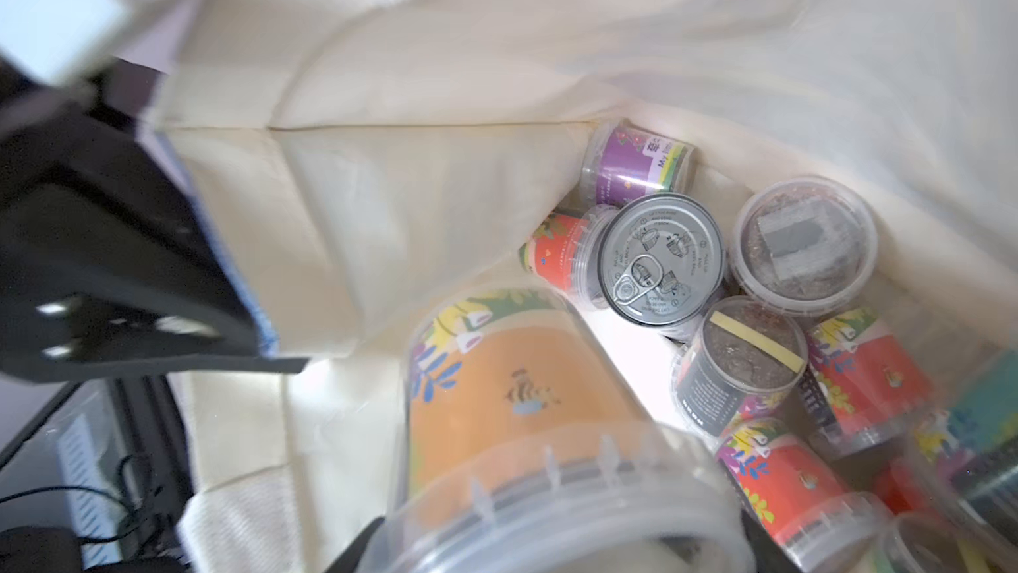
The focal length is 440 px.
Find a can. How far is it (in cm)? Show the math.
Location: (662, 254)
Endpoints: (621, 316), (706, 209)
Size in the image = √((706 − 621)² + (316 − 209)²) = 137 px
Actual size ≈ 7.7 cm
Distance = focal length × actual size ÷ size in the image = 440 × 7.7 ÷ 137 = 24.7 cm
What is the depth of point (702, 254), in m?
0.256
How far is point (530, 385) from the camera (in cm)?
9.3
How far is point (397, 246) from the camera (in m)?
0.176
